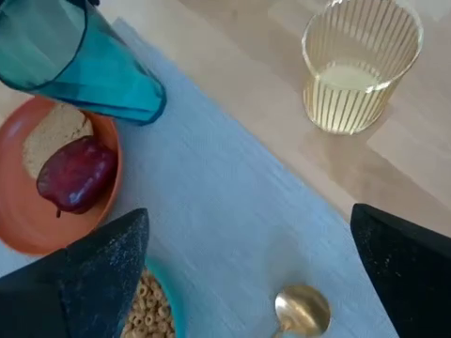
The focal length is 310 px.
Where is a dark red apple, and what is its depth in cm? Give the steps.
Location: (77, 173)
Opposite edges: (51, 201), (106, 146)
Size in pixels = √((106 − 51)² + (201 − 146)²) = 78 px
True size ≈ 7.6 cm
Distance from the camera = focal length × true size ÷ size in pixels = 310 × 7.6 ÷ 78 = 30.2 cm
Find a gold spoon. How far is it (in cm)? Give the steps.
Location: (303, 310)
Opposite edges: (275, 311), (330, 311)
Size in pixels = 330 − 275 = 55 px
True size ≈ 4.7 cm
Distance from the camera = focal length × true size ÷ size in pixels = 310 × 4.7 ÷ 55 = 26.5 cm
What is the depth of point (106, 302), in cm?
7.2
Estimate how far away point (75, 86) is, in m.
0.233
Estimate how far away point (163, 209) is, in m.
0.334
